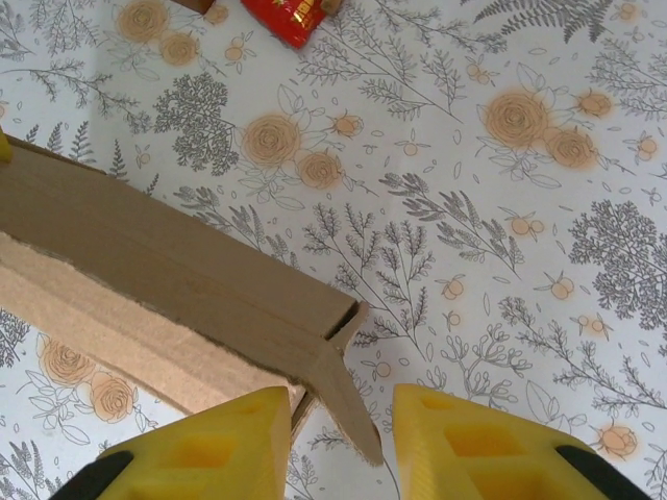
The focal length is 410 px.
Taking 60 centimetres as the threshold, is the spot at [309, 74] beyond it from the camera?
Nope
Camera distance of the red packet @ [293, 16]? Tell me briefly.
Looking through the camera, the red packet @ [293, 16] is about 28.9 centimetres away.
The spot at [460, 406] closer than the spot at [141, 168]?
Yep
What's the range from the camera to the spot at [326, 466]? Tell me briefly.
From the lens, the spot at [326, 466] is about 24.3 centimetres away.
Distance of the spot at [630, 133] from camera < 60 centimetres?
Yep
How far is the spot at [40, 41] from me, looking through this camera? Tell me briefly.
The spot at [40, 41] has a depth from the camera of 31.3 centimetres.
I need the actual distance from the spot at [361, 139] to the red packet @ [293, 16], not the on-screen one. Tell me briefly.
Going straight from the spot at [361, 139] to the red packet @ [293, 16] covers 10.2 centimetres.
